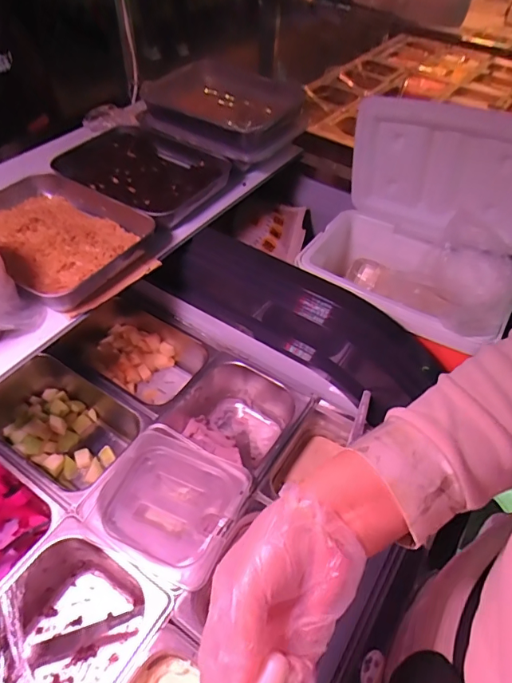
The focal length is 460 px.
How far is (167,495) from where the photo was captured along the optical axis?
0.601m

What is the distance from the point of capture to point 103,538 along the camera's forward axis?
0.555m

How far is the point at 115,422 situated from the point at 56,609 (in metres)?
0.265

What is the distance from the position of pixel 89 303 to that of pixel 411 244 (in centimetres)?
56.2

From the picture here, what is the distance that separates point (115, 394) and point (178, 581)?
0.948 ft

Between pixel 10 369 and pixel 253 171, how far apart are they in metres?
0.488

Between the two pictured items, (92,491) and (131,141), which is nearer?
(92,491)

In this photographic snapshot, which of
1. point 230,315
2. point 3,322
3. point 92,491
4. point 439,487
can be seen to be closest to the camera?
point 439,487

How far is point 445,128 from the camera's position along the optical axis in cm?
65.8

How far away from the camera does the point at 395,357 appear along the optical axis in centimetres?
63.0

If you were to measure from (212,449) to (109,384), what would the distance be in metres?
0.189

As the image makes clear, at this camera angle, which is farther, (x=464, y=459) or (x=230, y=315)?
(x=230, y=315)

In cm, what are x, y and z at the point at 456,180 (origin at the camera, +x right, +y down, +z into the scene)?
(32.0, -25.6, 72.6)

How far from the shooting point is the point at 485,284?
72.6cm

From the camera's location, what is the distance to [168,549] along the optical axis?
0.552 meters

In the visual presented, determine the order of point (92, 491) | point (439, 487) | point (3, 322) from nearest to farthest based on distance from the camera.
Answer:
point (439, 487) → point (3, 322) → point (92, 491)

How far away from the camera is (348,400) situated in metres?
0.697

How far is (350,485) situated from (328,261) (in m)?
0.600

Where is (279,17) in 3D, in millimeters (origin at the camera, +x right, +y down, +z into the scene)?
(50, -683, 962)

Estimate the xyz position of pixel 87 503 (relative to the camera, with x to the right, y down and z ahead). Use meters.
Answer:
(-0.218, 0.209, 0.589)

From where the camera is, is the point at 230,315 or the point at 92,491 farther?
the point at 230,315

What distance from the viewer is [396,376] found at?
0.643m

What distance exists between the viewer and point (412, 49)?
137.7 centimetres
